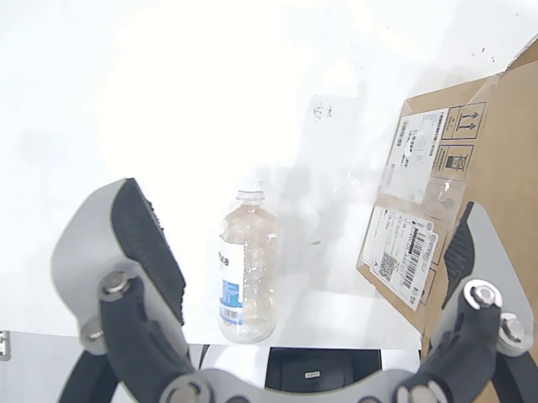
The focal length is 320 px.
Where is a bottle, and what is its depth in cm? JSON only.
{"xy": [249, 229], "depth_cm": 32.5}
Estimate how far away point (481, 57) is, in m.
0.430
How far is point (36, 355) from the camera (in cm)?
91.6
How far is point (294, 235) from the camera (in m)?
0.406
